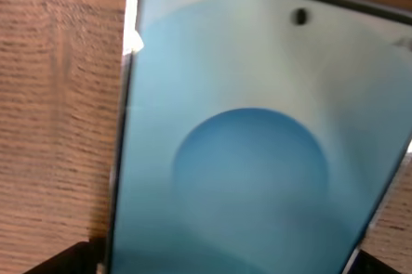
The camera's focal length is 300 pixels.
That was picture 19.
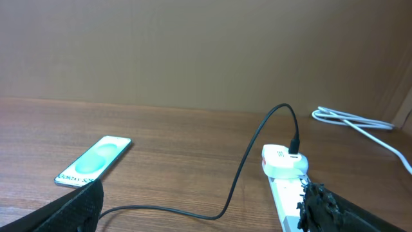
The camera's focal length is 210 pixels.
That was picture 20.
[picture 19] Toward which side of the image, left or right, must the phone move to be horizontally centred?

Left

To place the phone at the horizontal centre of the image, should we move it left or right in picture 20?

Right

